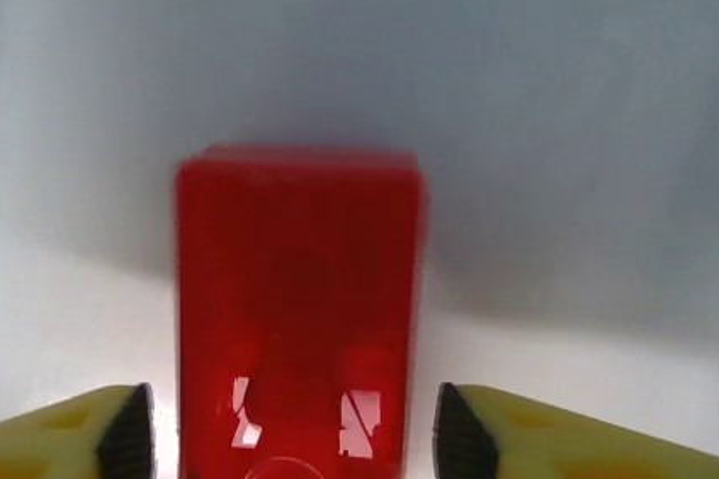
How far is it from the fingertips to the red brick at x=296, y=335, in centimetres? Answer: 1.4
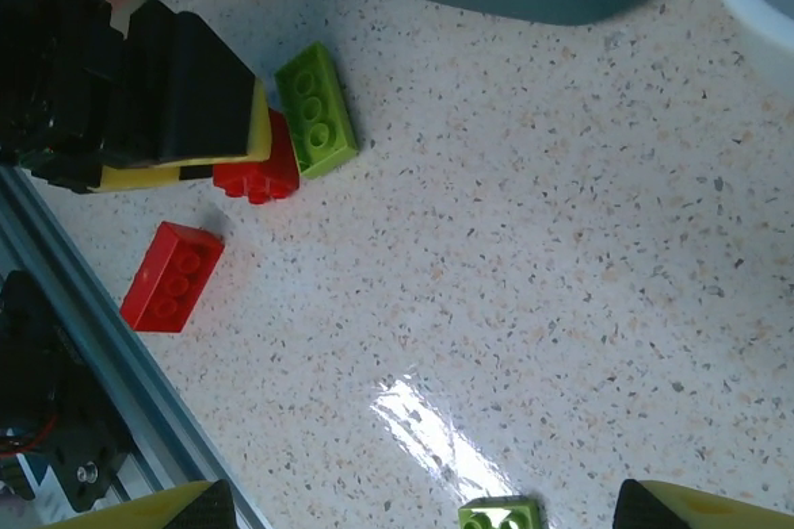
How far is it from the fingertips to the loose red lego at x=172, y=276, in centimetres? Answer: 25.5
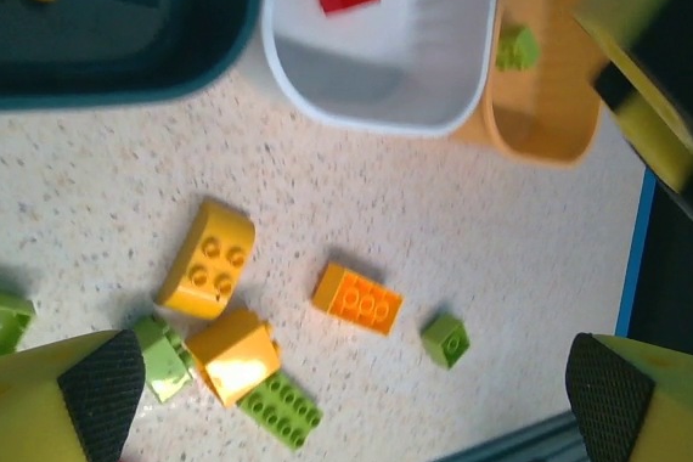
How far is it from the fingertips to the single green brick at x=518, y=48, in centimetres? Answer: 34.6
